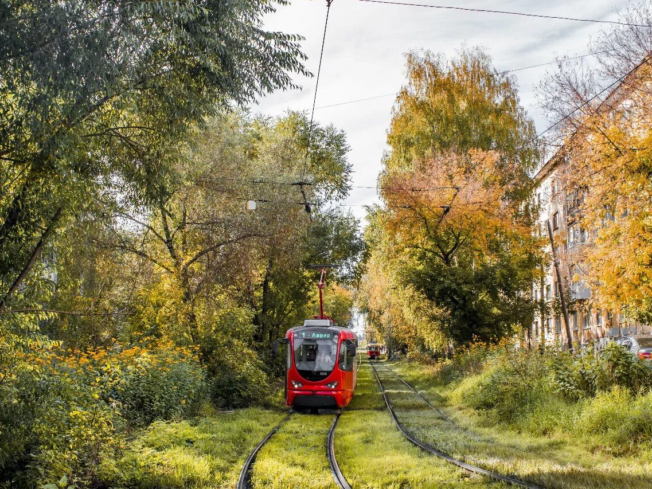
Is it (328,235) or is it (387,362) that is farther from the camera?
(387,362)

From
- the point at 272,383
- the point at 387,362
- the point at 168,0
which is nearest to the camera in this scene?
the point at 168,0

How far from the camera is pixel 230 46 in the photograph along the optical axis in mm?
9314

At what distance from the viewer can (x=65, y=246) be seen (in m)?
9.22

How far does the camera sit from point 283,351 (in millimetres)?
31221

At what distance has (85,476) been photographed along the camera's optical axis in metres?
8.61

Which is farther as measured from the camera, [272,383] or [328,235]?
[328,235]

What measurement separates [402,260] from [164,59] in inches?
912

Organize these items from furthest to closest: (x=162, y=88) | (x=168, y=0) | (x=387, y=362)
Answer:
(x=387, y=362) > (x=162, y=88) > (x=168, y=0)

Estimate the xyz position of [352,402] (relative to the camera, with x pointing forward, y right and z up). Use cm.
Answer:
(2367, 97, -570)

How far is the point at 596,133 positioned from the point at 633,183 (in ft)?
5.18

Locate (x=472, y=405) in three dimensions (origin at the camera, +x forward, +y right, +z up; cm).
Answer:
(1867, 417, -460)

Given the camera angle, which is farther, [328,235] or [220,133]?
[328,235]

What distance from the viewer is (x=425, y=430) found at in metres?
14.7

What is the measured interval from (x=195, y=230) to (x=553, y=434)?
42.0 feet

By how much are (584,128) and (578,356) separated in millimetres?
6131

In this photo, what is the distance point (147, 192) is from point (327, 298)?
4712 centimetres

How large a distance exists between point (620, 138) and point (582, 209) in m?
2.68

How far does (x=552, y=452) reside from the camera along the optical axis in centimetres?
1116

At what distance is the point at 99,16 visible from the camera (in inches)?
293

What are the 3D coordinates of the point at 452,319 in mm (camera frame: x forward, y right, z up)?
(29055, 5628, -3311)

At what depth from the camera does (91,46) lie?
739cm

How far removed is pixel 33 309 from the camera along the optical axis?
859 centimetres
